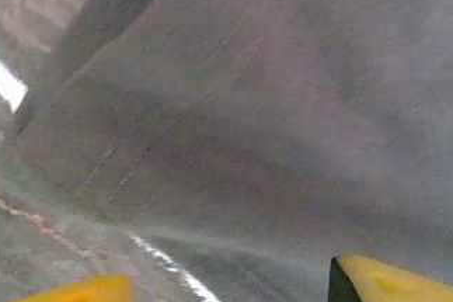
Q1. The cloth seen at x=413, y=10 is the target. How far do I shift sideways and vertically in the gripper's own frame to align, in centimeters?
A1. 3.7cm right / 3.6cm up

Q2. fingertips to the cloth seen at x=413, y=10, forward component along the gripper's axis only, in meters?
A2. 0.040m

